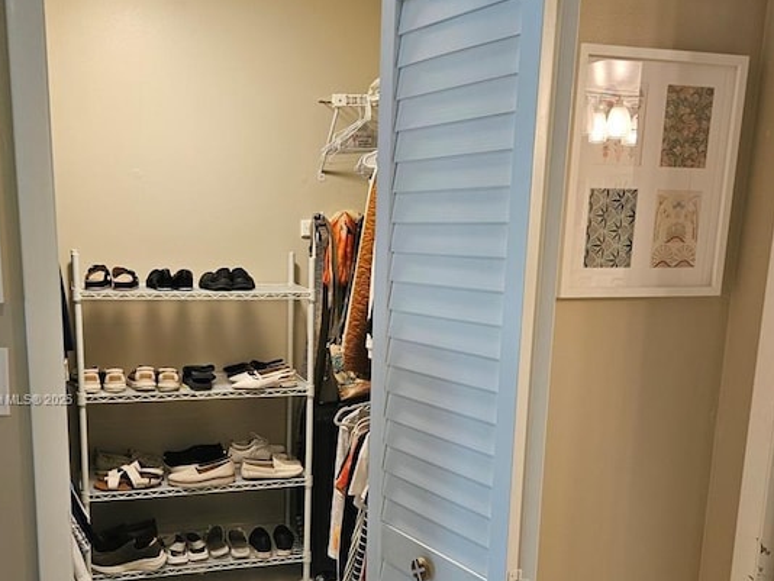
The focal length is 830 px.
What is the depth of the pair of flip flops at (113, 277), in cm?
335.4
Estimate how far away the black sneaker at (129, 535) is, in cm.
354.5
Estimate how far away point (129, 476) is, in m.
3.428
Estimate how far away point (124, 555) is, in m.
3.441
